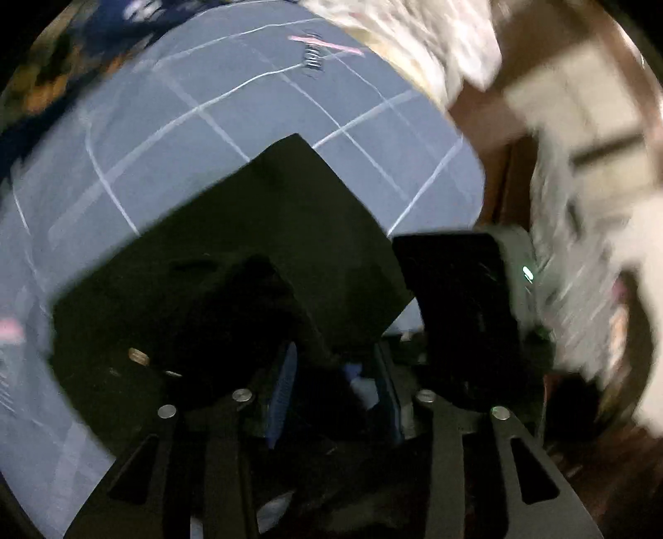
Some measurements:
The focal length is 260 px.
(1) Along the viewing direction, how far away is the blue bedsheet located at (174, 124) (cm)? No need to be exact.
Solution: Around 19 cm.
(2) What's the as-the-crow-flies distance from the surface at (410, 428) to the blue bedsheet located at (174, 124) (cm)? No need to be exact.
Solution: Around 31 cm.
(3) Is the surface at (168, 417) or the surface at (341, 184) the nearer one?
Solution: The surface at (168, 417).
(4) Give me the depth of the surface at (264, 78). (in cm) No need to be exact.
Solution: Around 24 cm.
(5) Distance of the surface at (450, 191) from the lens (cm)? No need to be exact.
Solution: Around 35 cm.
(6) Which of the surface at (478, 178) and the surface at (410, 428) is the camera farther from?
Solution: The surface at (478, 178).
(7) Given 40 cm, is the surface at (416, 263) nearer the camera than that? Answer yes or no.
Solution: Yes.
